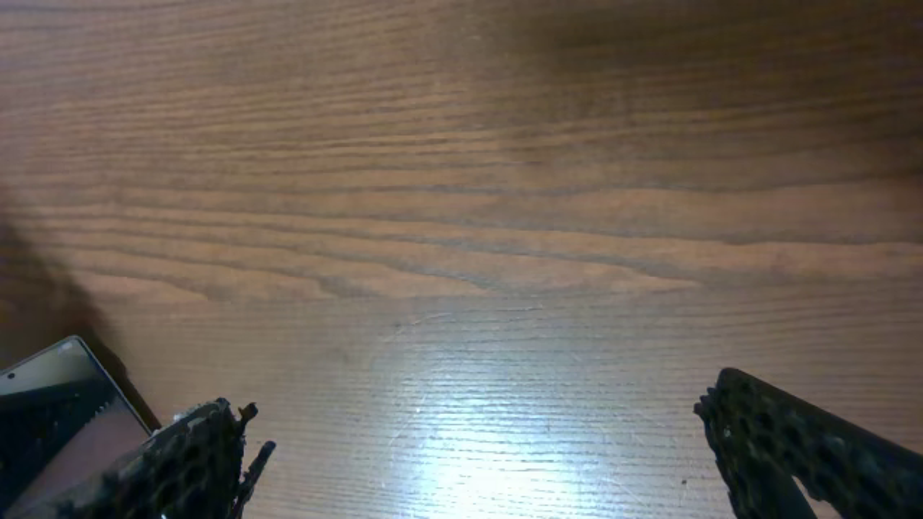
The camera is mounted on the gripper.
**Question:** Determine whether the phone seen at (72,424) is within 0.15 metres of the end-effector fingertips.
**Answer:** nope

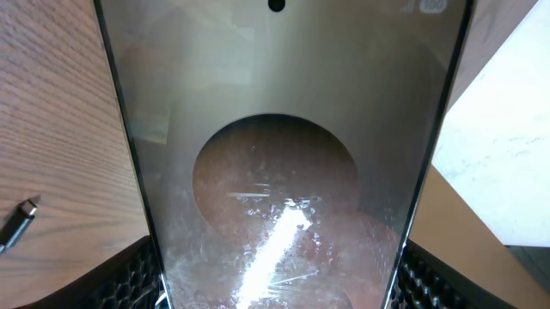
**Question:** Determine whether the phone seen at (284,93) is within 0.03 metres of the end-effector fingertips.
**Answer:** nope

